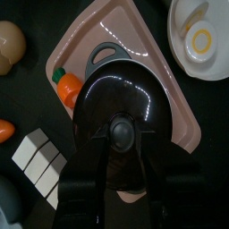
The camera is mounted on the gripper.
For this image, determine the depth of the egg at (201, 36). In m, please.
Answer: 0.18 metres
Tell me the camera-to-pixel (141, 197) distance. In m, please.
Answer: 0.24 metres
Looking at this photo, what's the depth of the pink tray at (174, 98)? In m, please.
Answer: 0.22 metres
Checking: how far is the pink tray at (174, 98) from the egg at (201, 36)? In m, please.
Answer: 0.07 metres
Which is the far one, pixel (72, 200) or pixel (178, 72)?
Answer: pixel (178, 72)
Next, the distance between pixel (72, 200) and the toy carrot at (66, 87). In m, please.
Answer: 0.15 metres
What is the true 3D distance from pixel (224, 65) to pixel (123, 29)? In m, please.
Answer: 0.15 metres
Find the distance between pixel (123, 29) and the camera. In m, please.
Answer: 0.22 metres
